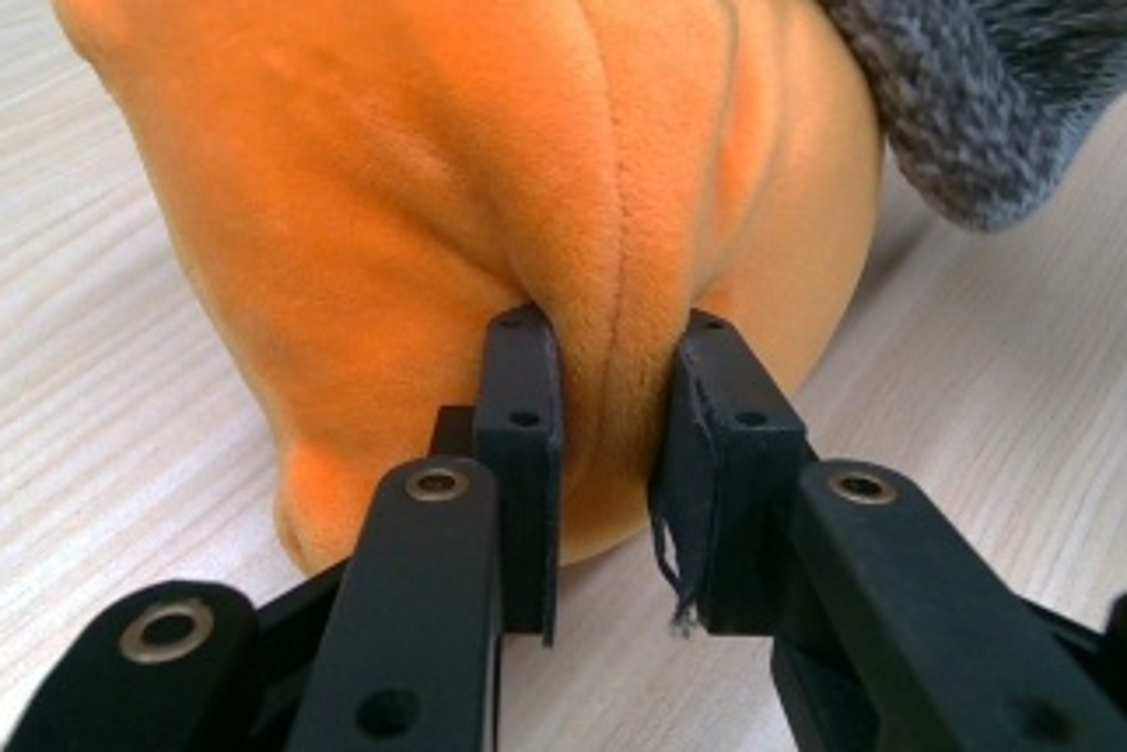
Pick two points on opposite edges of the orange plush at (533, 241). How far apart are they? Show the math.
Physical size: about 10.2 cm
Opposite edges: (176, 241), (866, 241)
Size in the image = 866 - 176 = 690 px
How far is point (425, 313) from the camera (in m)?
0.095
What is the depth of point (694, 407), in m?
0.082
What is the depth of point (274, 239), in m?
0.094
